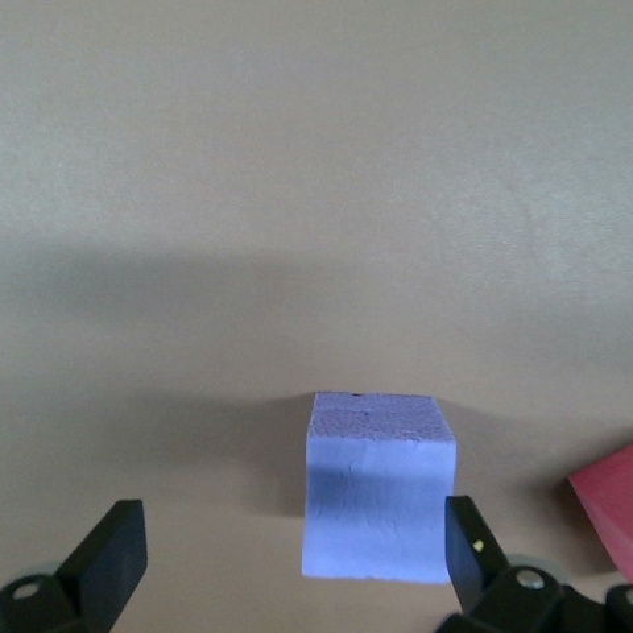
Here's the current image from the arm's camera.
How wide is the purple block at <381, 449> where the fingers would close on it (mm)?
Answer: Approximately 56 mm.
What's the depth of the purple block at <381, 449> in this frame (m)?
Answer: The camera is 0.196 m from the purple block at <381, 449>.
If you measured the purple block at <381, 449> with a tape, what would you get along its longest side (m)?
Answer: close to 0.079 m
